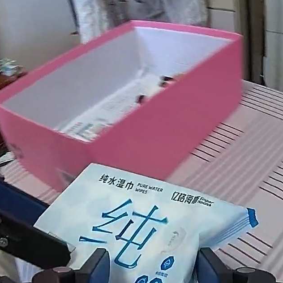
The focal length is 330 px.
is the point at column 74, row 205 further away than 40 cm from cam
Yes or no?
No
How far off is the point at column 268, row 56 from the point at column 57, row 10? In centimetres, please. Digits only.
104.2
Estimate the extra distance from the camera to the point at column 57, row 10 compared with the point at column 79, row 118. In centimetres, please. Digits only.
107.1
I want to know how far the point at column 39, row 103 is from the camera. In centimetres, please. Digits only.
45.5
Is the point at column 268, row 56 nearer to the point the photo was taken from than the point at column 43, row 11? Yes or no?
Yes
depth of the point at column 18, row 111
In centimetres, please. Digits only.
43.1
